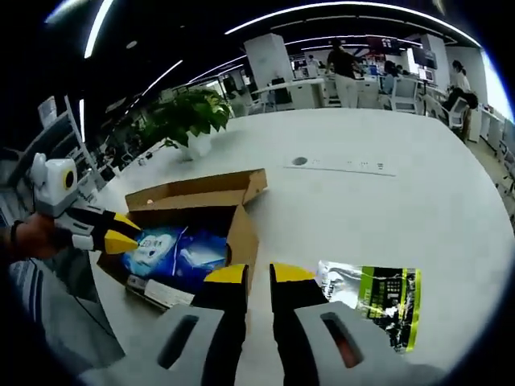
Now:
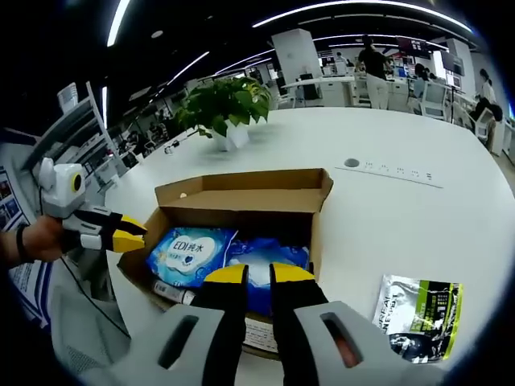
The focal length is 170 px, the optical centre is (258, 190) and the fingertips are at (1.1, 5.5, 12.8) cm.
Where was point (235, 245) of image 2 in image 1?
[186, 238]
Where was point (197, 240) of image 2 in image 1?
[159, 237]
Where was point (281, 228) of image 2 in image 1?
[218, 221]
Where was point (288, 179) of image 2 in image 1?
[235, 181]
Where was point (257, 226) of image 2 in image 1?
[202, 221]
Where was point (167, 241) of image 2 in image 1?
[138, 241]
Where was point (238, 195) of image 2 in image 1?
[193, 197]
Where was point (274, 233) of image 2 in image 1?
[215, 226]
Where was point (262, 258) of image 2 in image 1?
[204, 247]
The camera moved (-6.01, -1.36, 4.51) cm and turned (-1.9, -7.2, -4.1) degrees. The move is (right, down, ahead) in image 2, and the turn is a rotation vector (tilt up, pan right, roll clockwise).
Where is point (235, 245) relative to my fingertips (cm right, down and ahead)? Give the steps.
Same point in image 1: (186, 238)
Lens distortion: too large to triangulate
Estimated depth ~ 22.0 cm
Right of the camera ~ -3.1 cm
Down from the camera ~ 7.5 cm
From the fingertips = (right, down, depth) - fingertips = (-3.1, 7.5, 22.0) - (1.1, 5.5, 12.8) = (-4.2, 2.0, 9.2) cm
Between the fingers? no
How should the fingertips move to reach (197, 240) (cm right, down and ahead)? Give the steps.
Same point in image 1: (159, 237)
Lens distortion: too large to triangulate
Estimated depth ~ 25.9 cm
Right of the camera ~ -10.0 cm
Down from the camera ~ 8.3 cm
From the fingertips = (right, down, depth) - fingertips = (-10.0, 8.3, 25.9) - (1.1, 5.5, 12.8) = (-11.1, 2.8, 13.1) cm
Between the fingers? no
